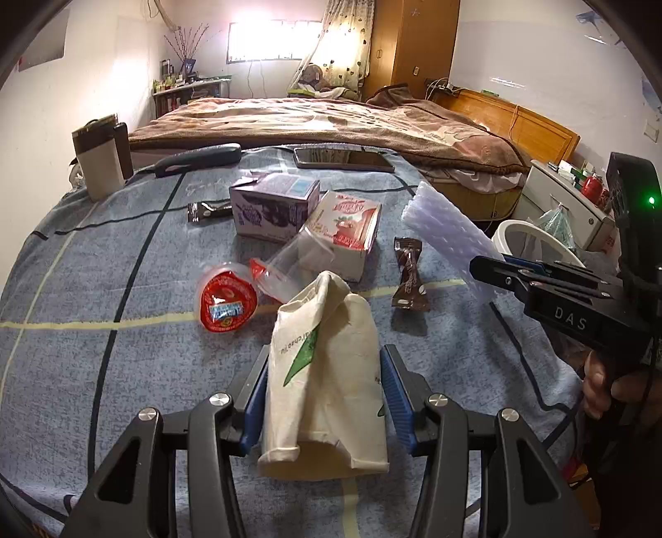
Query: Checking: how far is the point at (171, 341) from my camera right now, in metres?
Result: About 0.140 metres.
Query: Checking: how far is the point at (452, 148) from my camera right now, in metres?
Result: About 0.775 metres.
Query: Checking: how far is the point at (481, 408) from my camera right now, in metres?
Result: About 0.124 metres.
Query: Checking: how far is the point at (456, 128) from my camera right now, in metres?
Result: About 1.022 metres.
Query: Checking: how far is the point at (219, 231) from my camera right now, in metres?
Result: About 0.222 metres.
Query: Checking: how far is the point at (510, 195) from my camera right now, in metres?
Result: About 0.801 metres.
